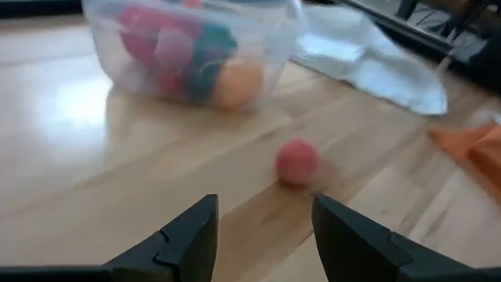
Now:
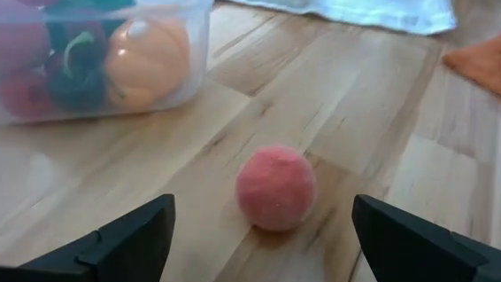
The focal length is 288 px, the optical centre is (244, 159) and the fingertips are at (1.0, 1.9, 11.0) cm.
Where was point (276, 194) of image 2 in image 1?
[298, 161]
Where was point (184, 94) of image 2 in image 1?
[253, 105]
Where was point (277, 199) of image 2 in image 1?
[298, 163]
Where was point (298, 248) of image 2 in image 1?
[300, 198]
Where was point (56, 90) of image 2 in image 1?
[187, 83]
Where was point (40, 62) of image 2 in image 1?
[184, 67]
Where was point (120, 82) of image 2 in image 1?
[222, 89]
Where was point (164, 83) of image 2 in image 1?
[245, 96]
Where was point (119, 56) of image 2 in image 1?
[226, 74]
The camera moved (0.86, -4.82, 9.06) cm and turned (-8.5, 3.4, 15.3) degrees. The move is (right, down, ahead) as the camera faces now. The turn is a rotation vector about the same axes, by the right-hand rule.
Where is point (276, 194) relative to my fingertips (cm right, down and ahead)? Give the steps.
Same point in image 1: (298, 161)
Lens distortion: small
Without the rotation = (298, 161) rotated by (8.5, -3.4, -15.3) degrees = (274, 106)
Disparity in y = 106 - 194 = -88 px
Pixels from centre = 106 - 159 = -53 px
Depth = (focal length · move down - pixels from centre · move ahead) / disparity = (288 · (-4.82) - (-53) · 9.06) / (-88) = (-1388.16 - (-480.18)) / (-88) = -907.98 / (-88) = 10.3 cm
Right of the camera = (x - centre x) · depth / focal length = (276 - 244) · 10.3 / 288 = 1.1 cm
Down from the camera = (y - centre y) · depth / focal length = (194 - 159) · 10.3 / 288 = 1.3 cm
Offset = (right, down, depth) - fingertips = (1.1, 1.3, 10.3) - (1.0, 1.9, 11.0) = (0.1, -0.6, -0.7) cm
Would closing now pinch that exact spot? yes
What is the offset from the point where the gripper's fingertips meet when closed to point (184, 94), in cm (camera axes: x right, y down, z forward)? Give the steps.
Same point in image 1: (253, 105)
Lens distortion: small
Without the rotation = (253, 105) rotated by (8.5, -3.4, -15.3) degrees = (215, 61)
Disparity in y = 61 - 94 = -33 px
Pixels from centre = 61 - 159 = -98 px
Depth = (focal length · move down - pixels from centre · move ahead) / disparity = (288 · (-4.82) - (-98) · 9.06) / (-33) = (-1388.16 - (-887.88)) / (-33) = -500.28 / (-33) = 15.2 cm
Right of the camera = (x - centre x) · depth / focal length = (184 - 244) · 15.2 / 288 = -3.2 cm
Down from the camera = (y - centre y) · depth / focal length = (94 - 159) · 15.2 / 288 = -3.4 cm
Offset = (right, down, depth) - fingertips = (-3.2, -3.4, 15.2) - (1.0, 1.9, 11.0) = (-4.2, -5.3, 4.2) cm
Would closing now pinch that exact spot? no
